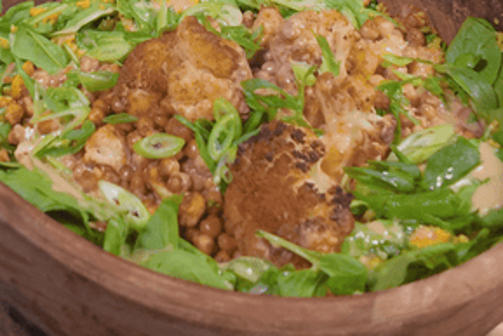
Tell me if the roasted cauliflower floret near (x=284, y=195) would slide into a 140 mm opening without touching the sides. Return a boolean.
True

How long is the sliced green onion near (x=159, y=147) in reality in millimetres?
Approximately 25 mm.

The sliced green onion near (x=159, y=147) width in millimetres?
Just about 12 mm.

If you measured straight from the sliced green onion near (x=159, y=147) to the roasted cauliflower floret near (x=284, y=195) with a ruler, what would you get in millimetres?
It comes to 66 mm.

